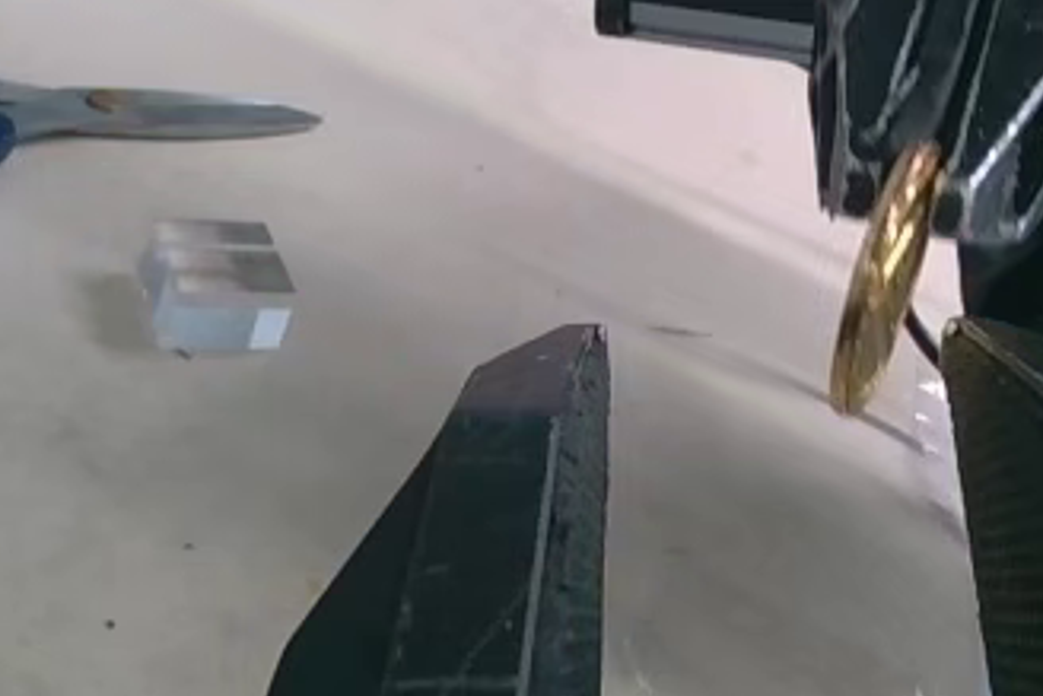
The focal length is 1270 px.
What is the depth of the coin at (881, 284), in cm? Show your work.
Physical span ≈ 2.4 cm
Edges: (842, 412), (925, 146)
Apparent span = √((925 - 842)² + (412 - 146)²) = 279 px
Depth = focal length · physical span / apparent span = 1270 · 2.4 / 279 = 10.9 cm
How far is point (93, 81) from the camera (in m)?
0.37
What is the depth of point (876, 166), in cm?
11.2
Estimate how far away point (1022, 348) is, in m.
0.09
